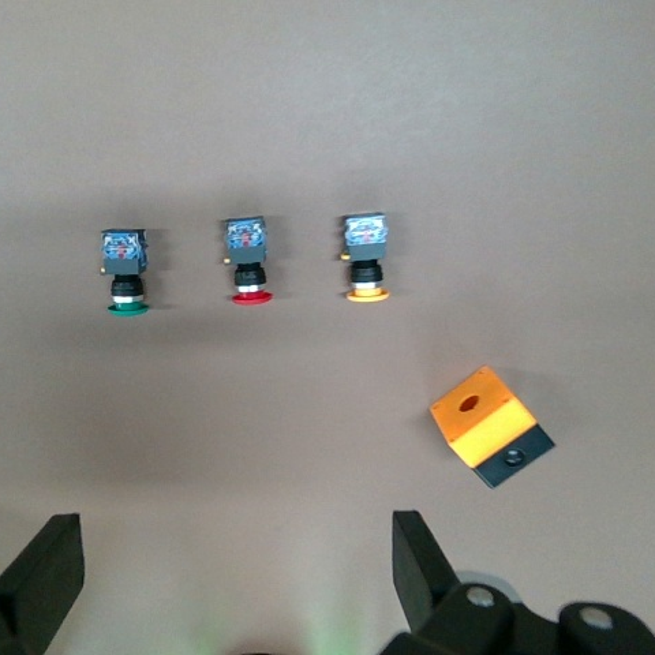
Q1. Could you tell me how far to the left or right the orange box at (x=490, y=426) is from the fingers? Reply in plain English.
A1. The horizontal offset in the image from the tool tip to the orange box at (x=490, y=426) is 20.6 centimetres to the right.

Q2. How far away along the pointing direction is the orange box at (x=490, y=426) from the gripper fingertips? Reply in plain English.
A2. The orange box at (x=490, y=426) lies ahead of the gripper tips, along the gripper axis, by 29.3 centimetres.

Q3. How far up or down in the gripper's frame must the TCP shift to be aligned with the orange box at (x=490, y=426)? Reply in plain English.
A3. For the arm to point straight at the orange box at (x=490, y=426), its up/down shift in the gripper frame is 6.0 centimetres down.

